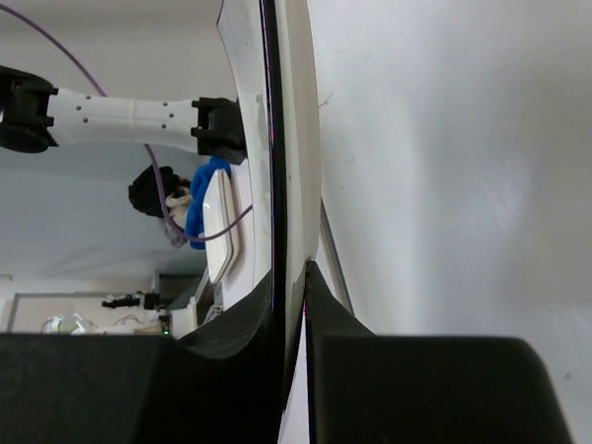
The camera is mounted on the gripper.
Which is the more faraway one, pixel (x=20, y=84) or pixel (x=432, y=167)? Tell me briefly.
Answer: Probably pixel (x=20, y=84).
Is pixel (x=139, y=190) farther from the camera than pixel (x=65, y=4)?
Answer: Yes.
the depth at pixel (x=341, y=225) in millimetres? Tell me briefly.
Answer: Close to 473 mm.
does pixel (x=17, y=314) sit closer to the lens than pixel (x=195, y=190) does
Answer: No.
